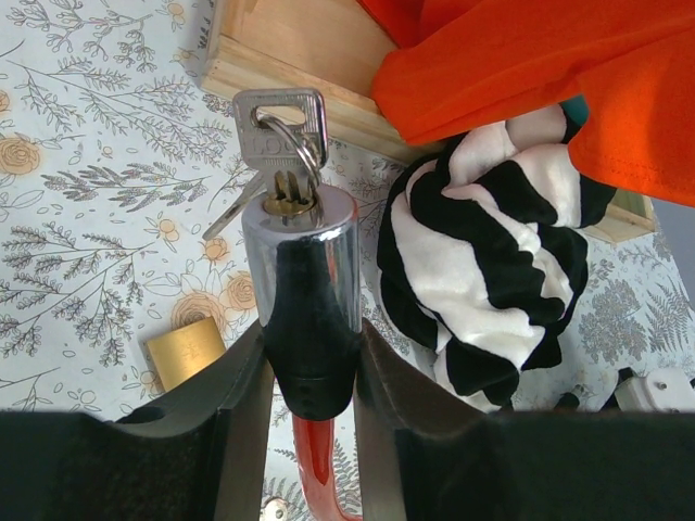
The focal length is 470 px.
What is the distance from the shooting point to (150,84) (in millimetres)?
355

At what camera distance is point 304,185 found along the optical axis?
98mm

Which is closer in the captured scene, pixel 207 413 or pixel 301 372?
pixel 207 413

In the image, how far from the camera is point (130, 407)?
0.949 feet

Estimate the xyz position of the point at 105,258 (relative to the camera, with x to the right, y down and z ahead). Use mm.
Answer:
(-163, -1, 304)

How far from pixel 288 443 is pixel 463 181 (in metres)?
0.25

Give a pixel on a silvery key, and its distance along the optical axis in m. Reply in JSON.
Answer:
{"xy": [280, 128], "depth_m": 0.093}

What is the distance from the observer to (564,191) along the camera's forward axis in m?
0.42

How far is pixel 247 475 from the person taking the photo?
8.4 centimetres

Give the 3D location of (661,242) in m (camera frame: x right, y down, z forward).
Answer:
(0.476, -0.027, 0.730)

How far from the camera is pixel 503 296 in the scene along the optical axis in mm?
389

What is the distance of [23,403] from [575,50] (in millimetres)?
381

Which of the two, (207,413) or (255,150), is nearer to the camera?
(207,413)

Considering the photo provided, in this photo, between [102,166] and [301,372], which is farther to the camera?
[102,166]

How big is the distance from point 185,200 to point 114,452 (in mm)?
332

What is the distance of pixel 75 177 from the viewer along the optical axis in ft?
1.01

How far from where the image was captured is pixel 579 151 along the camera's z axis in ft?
0.90

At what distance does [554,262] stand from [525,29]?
0.700 feet
